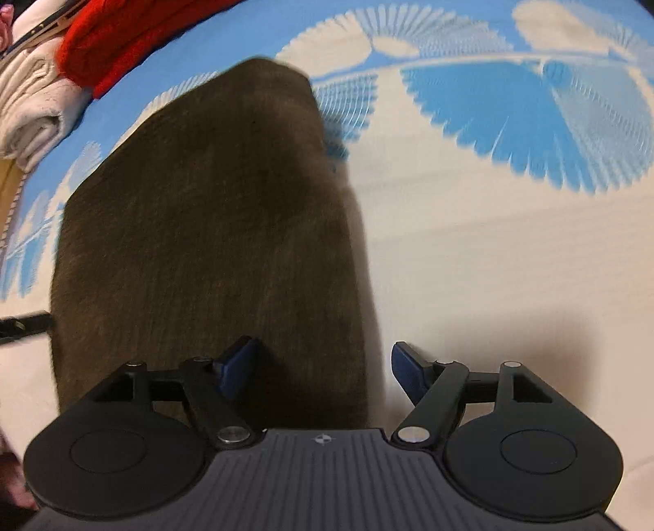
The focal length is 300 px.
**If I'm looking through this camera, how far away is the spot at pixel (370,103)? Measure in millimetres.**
238mm

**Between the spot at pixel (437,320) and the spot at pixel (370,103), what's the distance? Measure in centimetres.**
19.1cm

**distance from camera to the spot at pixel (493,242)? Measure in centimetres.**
17.4cm

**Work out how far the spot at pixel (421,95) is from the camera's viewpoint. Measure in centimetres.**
22.3cm

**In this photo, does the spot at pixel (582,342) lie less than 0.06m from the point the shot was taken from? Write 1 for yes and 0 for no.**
0

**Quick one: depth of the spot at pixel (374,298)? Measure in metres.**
0.190m

